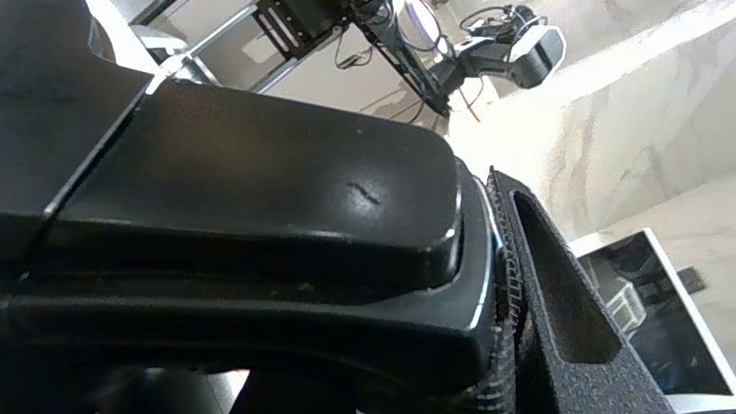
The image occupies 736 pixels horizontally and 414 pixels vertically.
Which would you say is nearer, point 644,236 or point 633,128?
point 644,236

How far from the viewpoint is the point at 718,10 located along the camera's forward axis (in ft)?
4.55

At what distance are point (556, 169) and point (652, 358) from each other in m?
0.99

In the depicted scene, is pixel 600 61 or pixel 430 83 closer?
pixel 430 83

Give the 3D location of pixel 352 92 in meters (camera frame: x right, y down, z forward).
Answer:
(-0.039, -0.314, 1.508)

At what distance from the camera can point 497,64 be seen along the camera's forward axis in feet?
3.72

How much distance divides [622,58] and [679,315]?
1078 millimetres

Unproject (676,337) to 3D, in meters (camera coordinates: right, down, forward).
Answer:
(0.375, 0.159, 0.644)

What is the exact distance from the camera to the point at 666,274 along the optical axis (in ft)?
2.43

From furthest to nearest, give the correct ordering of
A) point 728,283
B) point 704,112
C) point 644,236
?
point 704,112, point 728,283, point 644,236

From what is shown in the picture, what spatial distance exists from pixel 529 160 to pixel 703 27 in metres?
0.55

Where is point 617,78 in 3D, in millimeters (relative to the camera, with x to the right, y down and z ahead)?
(668, -343, 1429)

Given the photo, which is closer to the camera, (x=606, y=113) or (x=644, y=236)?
(x=644, y=236)

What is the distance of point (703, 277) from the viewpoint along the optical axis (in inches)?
47.67

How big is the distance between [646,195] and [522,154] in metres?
0.37

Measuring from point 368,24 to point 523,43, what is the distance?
331 mm

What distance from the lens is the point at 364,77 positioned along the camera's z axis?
1.48 metres

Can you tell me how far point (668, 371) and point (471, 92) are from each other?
990mm

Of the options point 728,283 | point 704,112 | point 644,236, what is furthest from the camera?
point 704,112

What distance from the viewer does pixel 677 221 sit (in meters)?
1.42

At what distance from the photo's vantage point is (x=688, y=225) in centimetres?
138.2

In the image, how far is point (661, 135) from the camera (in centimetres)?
146.4

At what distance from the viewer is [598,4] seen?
186.0cm
